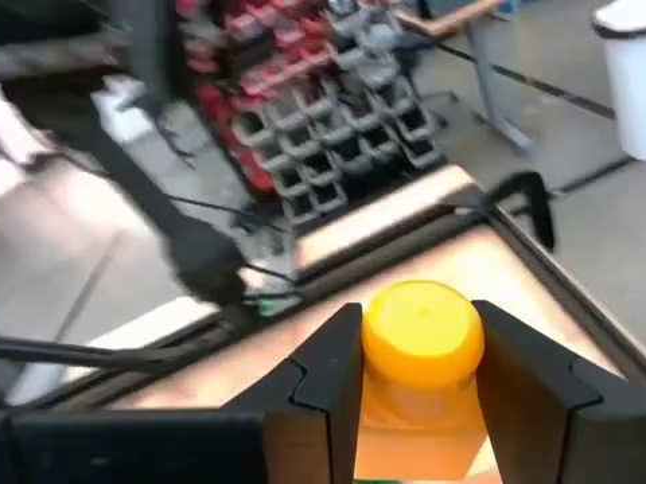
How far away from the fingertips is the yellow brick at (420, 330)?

around 2.4 centimeters

